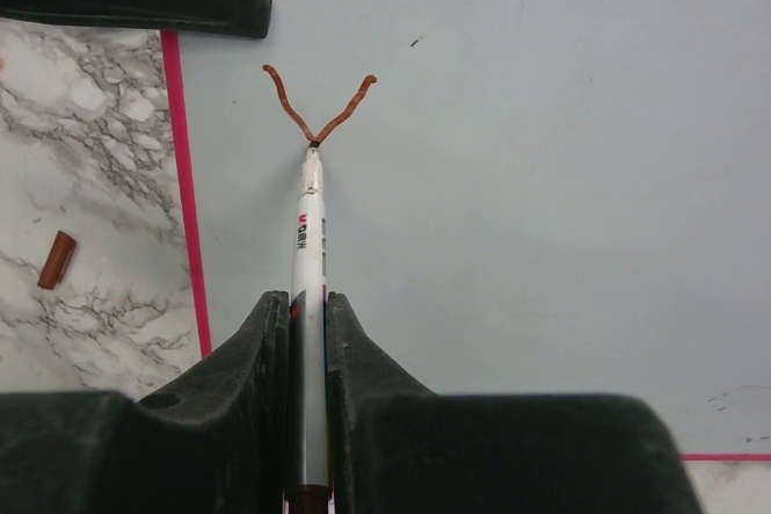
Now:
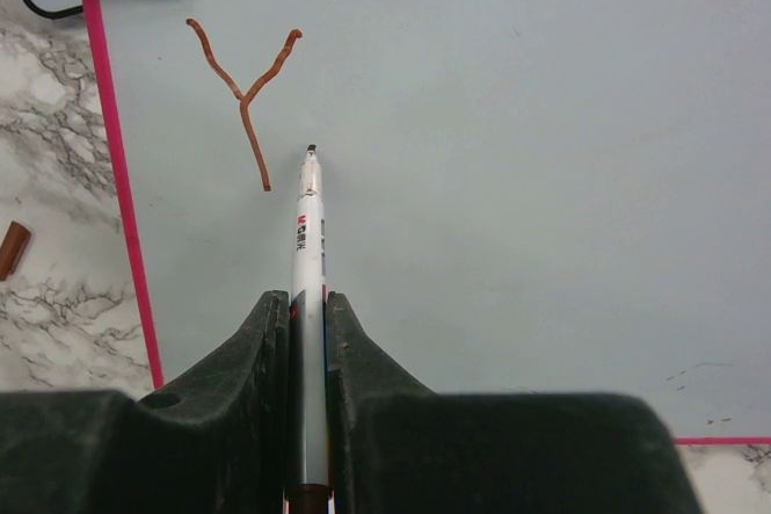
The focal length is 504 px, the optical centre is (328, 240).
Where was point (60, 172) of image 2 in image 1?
[103, 180]
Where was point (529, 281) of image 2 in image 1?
[581, 309]
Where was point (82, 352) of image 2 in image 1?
[130, 360]
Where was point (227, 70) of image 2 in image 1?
[301, 113]
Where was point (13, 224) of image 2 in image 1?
[59, 233]
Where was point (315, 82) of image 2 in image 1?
[387, 125]
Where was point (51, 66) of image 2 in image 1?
[90, 71]
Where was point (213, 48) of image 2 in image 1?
[287, 92]
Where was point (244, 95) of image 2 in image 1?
[315, 137]
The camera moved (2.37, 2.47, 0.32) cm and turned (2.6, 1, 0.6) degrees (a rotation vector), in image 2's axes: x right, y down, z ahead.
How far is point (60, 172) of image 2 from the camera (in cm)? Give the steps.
Match in image 1: (103, 180)
Lens distortion: small
Corrected for the turn = (103, 180) rotated by (-2.6, -1, -0.6) degrees = (93, 205)
Disparity in x = 93 - 60 = 33 px
Pixels from centre = 93 - 328 = -235 px
Depth = (focal length · move right - pixels from centre · move ahead) / disparity = (504 · 2.37 - (-235) · 0.32) / 33 = (1194.48 - (-75.2)) / 33 = 1269.68 / 33 = 38.5 cm
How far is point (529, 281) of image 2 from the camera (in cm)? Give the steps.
Match in image 1: (581, 309)
Lens distortion: small
Corrected for the turn = (581, 309) rotated by (-2.6, -1, -0.6) degrees = (573, 329)
Disparity in y = 329 - 281 = 48 px
Pixels from centre = 329 - 240 = 89 px
Depth = (focal length · move down - pixels from centre · move ahead) / disparity = (504 · 2.47 - 89 · 0.32) / 48 = (1244.88 - 28.48) / 48 = 1216.4 / 48 = 25.3 cm
